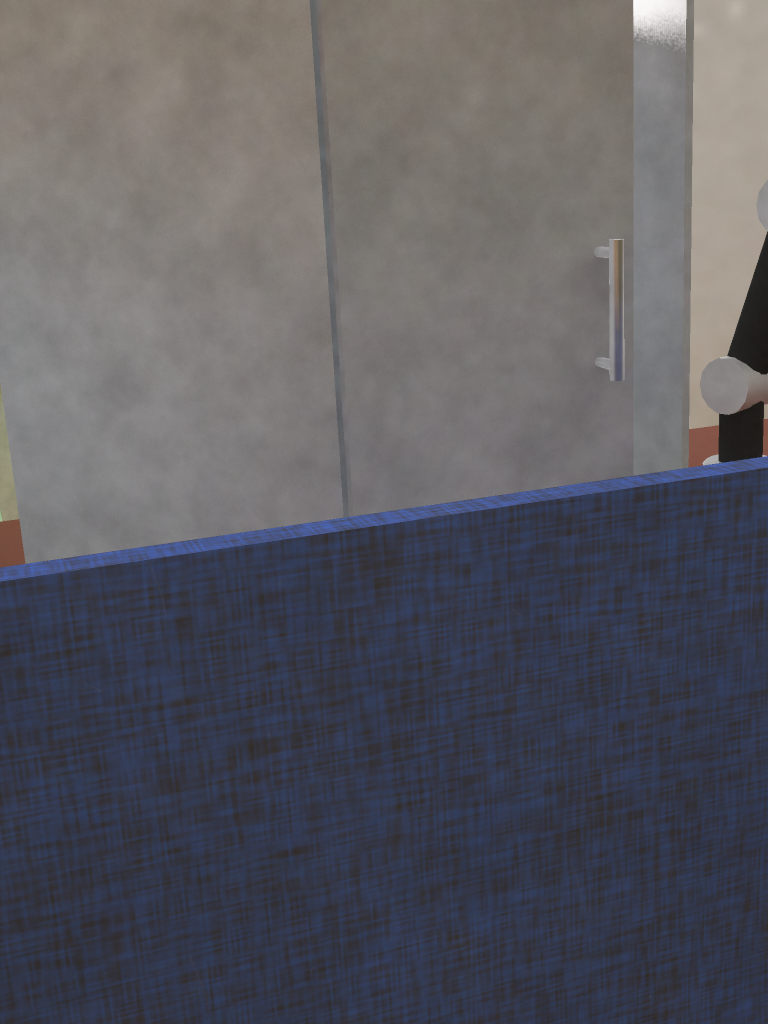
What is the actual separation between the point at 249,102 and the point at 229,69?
27mm

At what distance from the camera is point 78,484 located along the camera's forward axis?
0.99m

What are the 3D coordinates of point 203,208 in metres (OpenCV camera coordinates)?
(-0.132, -0.223, 0.894)

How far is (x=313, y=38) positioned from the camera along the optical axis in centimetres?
83.7

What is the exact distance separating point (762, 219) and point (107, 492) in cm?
76.1

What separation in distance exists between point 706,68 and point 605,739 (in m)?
4.34

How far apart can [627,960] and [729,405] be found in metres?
0.86

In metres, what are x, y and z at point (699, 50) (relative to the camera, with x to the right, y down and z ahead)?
(1.151, -1.683, 4.446)

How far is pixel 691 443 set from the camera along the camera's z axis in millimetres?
1682

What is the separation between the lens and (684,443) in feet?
3.98

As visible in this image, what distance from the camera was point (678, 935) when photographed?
650 millimetres

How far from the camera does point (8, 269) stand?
961mm

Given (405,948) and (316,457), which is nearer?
(405,948)

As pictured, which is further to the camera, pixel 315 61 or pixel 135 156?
pixel 135 156

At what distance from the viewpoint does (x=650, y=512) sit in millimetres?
582

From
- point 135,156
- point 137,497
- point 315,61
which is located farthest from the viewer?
point 137,497

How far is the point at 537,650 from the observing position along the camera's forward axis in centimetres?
57.9

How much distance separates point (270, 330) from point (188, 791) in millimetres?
448

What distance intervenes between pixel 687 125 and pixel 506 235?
1.112 feet

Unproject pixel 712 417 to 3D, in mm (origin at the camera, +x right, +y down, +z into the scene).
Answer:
(1279, -368, 4747)

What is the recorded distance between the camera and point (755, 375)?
53.83 inches

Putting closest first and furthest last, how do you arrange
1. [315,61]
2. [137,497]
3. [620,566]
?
[620,566] → [315,61] → [137,497]
